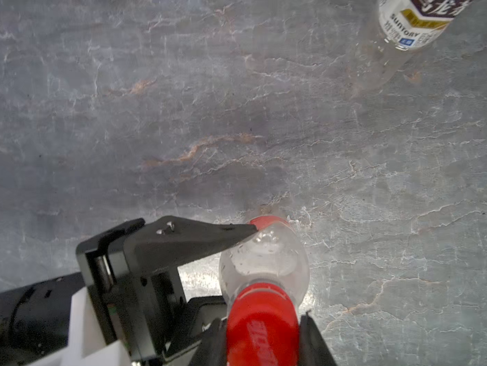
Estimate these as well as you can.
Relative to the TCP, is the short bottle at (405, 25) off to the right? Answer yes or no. yes
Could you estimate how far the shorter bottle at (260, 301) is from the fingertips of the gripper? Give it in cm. Approximately 1.6cm.
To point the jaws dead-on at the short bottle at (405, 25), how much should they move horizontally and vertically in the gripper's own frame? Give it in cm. Go 12.1cm right and 12.4cm up.
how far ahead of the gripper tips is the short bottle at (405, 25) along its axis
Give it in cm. The short bottle at (405, 25) is 17.3cm ahead.
